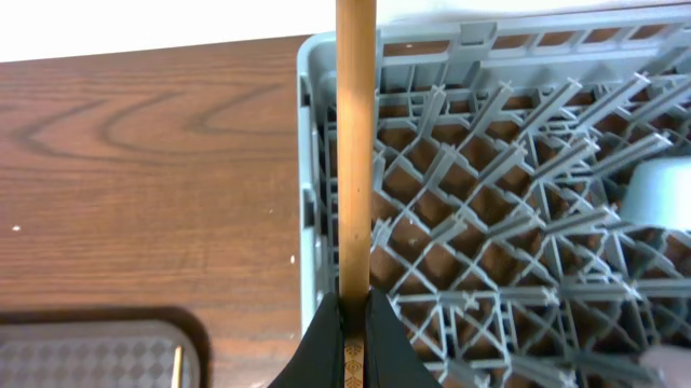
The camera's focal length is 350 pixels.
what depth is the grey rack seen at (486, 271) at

Roughly 31.7 cm

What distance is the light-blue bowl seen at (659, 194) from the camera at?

Roughly 28.4 cm

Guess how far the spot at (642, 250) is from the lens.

Roughly 30.7 cm

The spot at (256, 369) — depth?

Roughly 31.2 cm

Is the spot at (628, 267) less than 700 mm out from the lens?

Yes

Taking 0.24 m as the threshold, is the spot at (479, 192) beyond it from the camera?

Yes

